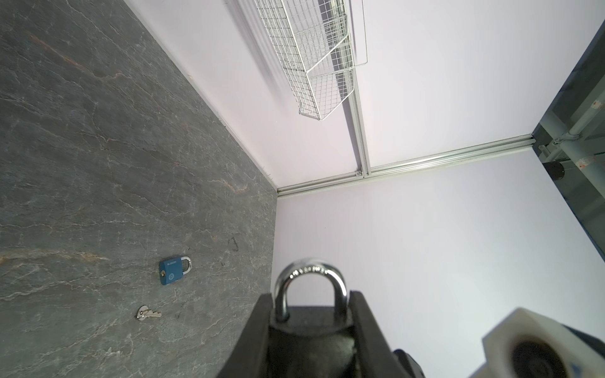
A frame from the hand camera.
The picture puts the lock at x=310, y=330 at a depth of 7.6 cm.
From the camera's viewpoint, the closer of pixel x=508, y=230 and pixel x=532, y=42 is pixel x=532, y=42.
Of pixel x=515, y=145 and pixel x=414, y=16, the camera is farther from pixel x=515, y=145.
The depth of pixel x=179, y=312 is 39.3 cm.
